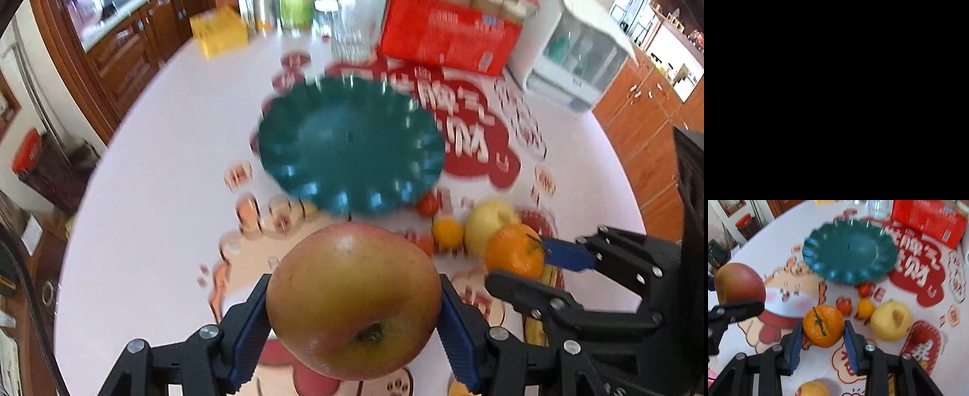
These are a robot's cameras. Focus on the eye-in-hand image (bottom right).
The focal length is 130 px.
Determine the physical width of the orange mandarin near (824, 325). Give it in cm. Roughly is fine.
Approximately 4 centimeters.

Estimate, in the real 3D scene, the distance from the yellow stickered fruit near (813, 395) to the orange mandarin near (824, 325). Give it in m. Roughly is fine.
Approximately 0.13 meters.

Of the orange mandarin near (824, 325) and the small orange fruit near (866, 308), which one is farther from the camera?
The small orange fruit.

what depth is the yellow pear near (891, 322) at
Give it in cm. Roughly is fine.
Approximately 16 centimeters.

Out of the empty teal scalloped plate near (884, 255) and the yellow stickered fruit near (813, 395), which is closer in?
The yellow stickered fruit.

